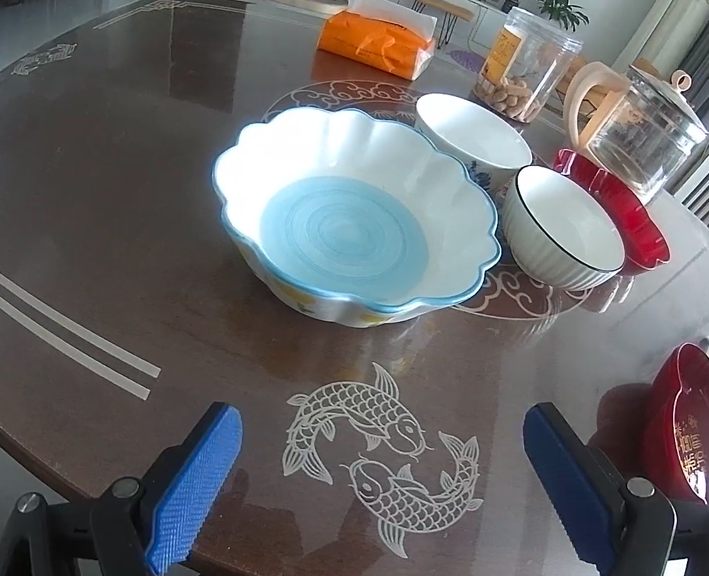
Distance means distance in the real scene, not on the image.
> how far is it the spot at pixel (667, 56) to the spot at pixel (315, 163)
289.9 cm
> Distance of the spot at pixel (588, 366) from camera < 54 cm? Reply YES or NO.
YES
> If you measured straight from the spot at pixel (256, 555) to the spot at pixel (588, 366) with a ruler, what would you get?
26.4 cm
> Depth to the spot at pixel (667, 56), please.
160.0 cm
